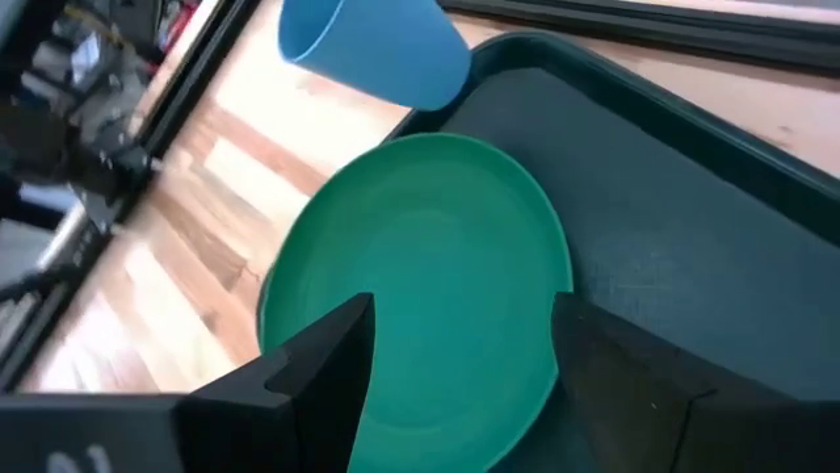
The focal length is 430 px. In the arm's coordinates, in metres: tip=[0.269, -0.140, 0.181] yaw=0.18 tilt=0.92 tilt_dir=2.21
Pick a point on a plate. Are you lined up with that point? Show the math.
Plate: at (420, 291)
Where the gripper would land if lowered vertically: (592, 380)
Error right in the image: about -0.110 m
Error up in the image: about 0.070 m
Image right, in the arm's axes = (cos(yaw), sin(yaw)) = (cos(0.18), sin(0.18)) = (0.984, 0.179)
Image up, in the arm's axes = (-sin(yaw), cos(yaw)) = (-0.179, 0.984)
Move = error right * image right + error up * image up = -0.110 * (0.984, 0.179) + 0.070 * (-0.179, 0.984) = (-0.121, 0.049) m
Target = tip + move = (0.269, -0.140) + (-0.121, 0.049) = (0.148, -0.091) m
Distance to move = sqrt((-0.121)^2 + 0.049^2) = 0.131 m
Lined up (within 0.02 m)? 0.131 >= 0.02, so no
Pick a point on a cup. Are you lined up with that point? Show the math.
Cup: at (376, 50)
Where the gripper would land if lowered vertically: (592, 380)
Error right in the image: about -0.061 m
Error up in the image: about 0.161 m
Image right, in the arm's axes = (cos(yaw), sin(yaw)) = (cos(0.18), sin(0.18)) = (0.984, 0.179)
Image up, in the arm's axes = (-sin(yaw), cos(yaw)) = (-0.179, 0.984)
Move = error right * image right + error up * image up = -0.061 * (0.984, 0.179) + 0.161 * (-0.179, 0.984) = (-0.089, 0.148) m
Target = tip + move = (0.269, -0.140) + (-0.089, 0.148) = (0.180, 0.008) m
Distance to move = sqrt((-0.089)^2 + 0.148^2) = 0.173 m
Lined up (within 0.02 m)? 0.173 >= 0.02, so no
